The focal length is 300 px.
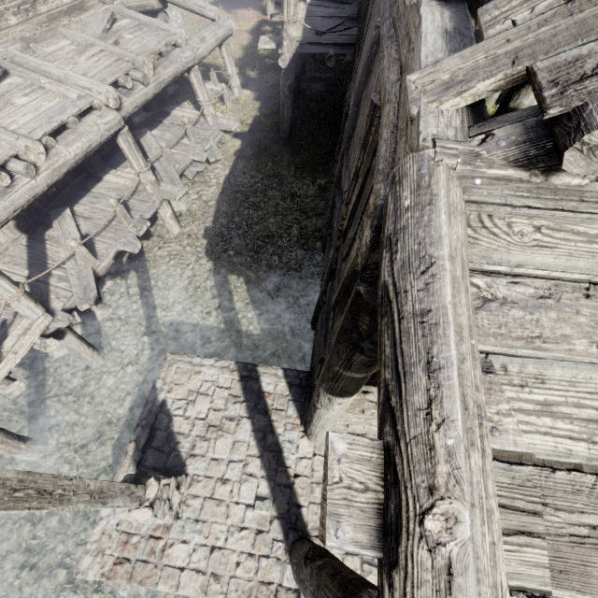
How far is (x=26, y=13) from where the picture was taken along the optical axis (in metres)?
7.14

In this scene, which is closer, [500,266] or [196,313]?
[500,266]

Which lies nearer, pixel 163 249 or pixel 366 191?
pixel 366 191

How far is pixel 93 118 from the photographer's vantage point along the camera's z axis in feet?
22.5

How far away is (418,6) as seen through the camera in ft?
7.80

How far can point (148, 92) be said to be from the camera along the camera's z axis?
8125mm

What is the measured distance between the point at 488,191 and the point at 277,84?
14682 mm

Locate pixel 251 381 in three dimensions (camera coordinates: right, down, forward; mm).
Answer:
(-1076, 1885, 6816)

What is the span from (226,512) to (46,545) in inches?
172

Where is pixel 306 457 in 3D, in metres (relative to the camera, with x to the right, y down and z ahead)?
(0.14, 3.18, 6.00)

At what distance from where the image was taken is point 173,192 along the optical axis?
891 centimetres

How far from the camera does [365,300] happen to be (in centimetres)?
217

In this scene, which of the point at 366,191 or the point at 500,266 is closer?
the point at 500,266

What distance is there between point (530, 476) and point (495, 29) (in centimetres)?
234

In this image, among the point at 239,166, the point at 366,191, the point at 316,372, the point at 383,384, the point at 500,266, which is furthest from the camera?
the point at 239,166

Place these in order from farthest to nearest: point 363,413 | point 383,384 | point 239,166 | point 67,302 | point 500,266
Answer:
point 239,166
point 67,302
point 363,413
point 500,266
point 383,384

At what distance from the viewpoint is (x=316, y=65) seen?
1455 cm

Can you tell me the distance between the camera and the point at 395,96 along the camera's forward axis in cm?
251

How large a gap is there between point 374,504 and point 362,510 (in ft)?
0.18

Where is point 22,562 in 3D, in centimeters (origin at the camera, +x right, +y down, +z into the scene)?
(-575, 548, 623)

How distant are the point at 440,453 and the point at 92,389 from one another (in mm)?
9423

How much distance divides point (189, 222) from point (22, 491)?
30.2 feet

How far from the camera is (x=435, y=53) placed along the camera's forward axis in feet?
6.57
